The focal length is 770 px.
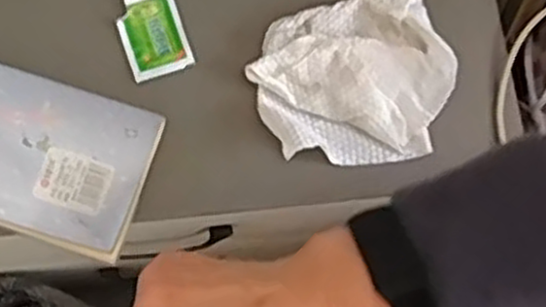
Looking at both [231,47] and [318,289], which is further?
[231,47]

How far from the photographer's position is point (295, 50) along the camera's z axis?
491mm

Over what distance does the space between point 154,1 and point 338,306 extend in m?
0.267

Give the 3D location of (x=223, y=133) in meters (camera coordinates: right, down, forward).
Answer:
(-0.032, -0.012, 0.490)

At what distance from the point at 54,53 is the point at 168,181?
4.34 inches

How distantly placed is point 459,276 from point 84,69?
280 mm

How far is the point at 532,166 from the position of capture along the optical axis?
0.312m

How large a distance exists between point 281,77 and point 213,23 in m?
0.060

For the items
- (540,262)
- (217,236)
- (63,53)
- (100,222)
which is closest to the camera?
(540,262)

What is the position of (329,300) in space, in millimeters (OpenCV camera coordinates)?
(23, 61, 321)

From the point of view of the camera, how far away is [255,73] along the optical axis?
1.607 ft

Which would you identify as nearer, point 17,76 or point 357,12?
point 17,76

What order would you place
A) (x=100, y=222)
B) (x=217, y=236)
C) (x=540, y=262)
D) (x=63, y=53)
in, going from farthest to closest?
(x=217, y=236) → (x=63, y=53) → (x=100, y=222) → (x=540, y=262)

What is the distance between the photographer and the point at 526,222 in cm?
30.4

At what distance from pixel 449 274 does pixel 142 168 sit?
20.8cm

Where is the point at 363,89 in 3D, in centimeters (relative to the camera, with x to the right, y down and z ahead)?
(5.4, -3.9, 49.0)

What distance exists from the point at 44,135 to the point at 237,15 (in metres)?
0.153

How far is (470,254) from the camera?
0.306 meters

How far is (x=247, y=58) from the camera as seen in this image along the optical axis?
502 millimetres

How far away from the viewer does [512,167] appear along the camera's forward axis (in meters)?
0.315

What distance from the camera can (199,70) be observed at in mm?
495

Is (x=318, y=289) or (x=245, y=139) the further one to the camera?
(x=245, y=139)

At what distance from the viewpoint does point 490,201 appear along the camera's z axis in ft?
1.011
